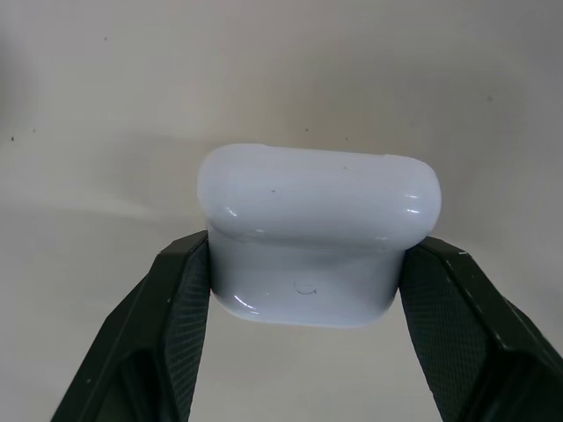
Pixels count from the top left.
Input: At what distance from the camera does pixel 219,268 appear, in cm?
Output: 9.0
Input: How far away from the viewer does pixel 100,193 sit, in cm?
Output: 12.3
Input: what is distance between pixel 384,200 and pixel 478,316
[cm]
Output: 2.8
Input: If you measured straight from pixel 416,352 to the white case at 317,232 with a ruler, what would you get, in cm?
Output: 4.0
Input: Is pixel 384,200 nearer than 9.5 cm to the camera or not? True or false?
Output: True.
